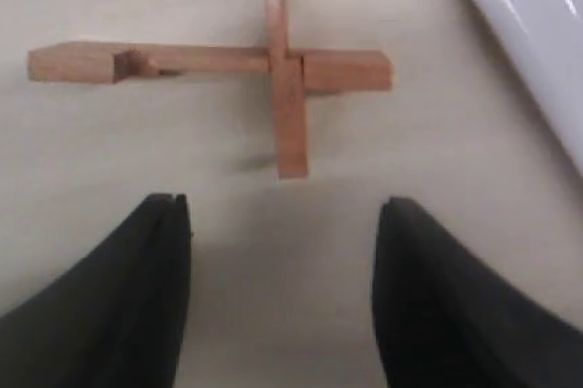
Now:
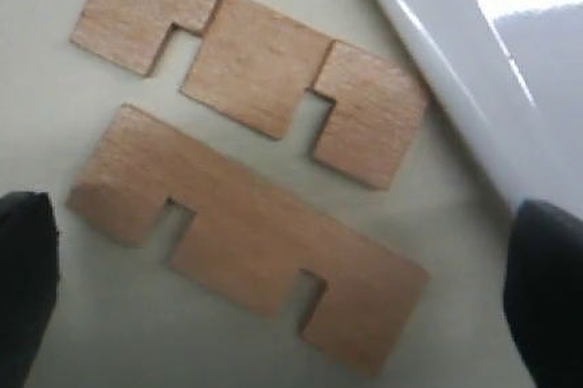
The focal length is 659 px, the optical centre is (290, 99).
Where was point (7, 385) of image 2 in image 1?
on the gripper
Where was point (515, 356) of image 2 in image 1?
on the gripper
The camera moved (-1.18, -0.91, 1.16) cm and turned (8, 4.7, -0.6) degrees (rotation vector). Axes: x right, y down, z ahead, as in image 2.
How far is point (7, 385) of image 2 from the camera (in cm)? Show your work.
Match in image 1: it moves with the camera, so can't triangulate
Depth: about 9.3 cm
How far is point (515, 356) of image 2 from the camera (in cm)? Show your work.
Match in image 1: it moves with the camera, so can't triangulate
Depth: about 10.7 cm
